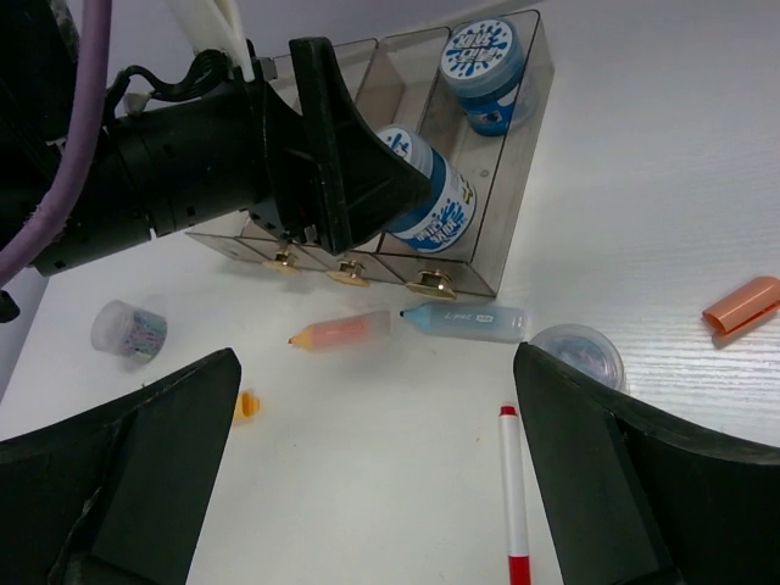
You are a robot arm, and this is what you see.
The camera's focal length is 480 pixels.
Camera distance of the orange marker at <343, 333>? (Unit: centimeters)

41.5 cm

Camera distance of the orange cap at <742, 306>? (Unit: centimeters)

27.3 cm

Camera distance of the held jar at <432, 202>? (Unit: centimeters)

30.2 cm

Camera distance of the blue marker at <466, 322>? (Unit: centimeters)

36.1 cm

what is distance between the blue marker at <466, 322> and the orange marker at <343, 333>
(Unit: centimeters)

11.2 cm

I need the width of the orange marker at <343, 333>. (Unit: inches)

1.0 in

